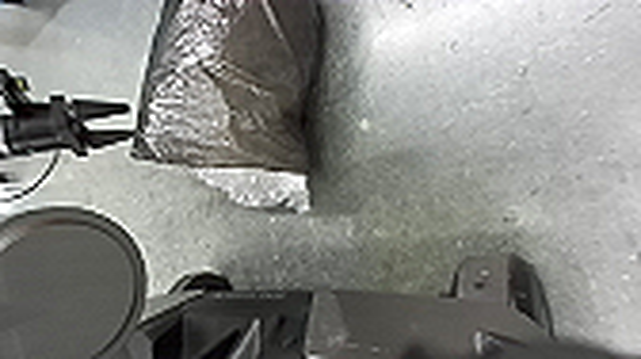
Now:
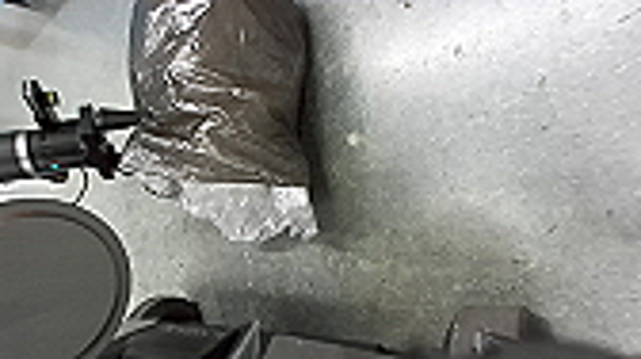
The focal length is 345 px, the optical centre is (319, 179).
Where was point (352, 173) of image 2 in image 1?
[366, 154]
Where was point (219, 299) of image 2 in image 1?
[246, 273]
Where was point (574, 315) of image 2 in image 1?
[553, 258]
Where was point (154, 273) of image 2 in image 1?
[181, 255]
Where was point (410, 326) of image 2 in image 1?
[421, 281]
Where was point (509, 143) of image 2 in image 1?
[498, 123]
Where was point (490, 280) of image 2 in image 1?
[486, 237]
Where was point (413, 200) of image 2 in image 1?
[420, 175]
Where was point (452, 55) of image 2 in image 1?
[449, 50]
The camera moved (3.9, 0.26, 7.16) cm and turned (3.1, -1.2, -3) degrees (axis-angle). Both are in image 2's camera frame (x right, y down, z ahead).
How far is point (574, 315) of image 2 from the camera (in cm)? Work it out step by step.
Same point in image 1: (553, 258)
Lens distortion: small
Corrected for the turn = (553, 258) rotated by (-3.1, 1.2, 3) degrees = (562, 292)
Shift in y = 292 - 315 = -23 px
Pixels from centre = 292 - 179 = 113 px
Depth = (focal length * move down - pixels from centre * move ahead) / shift = (345 * 0.26 - 113 * 7.16) / (-23) = (89.7 - 809.08) / (-23) = -719.38 / (-23) = 31.3 cm
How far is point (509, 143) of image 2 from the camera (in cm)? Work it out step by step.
Same point in image 1: (498, 123)
Lens distortion: small
Corrected for the turn = (498, 123) rotated by (-3.1, 1.2, 3) degrees = (508, 151)
Shift in y = 151 - 143 = 8 px, too small to triangulate
Estimated depth: about 35.0 cm
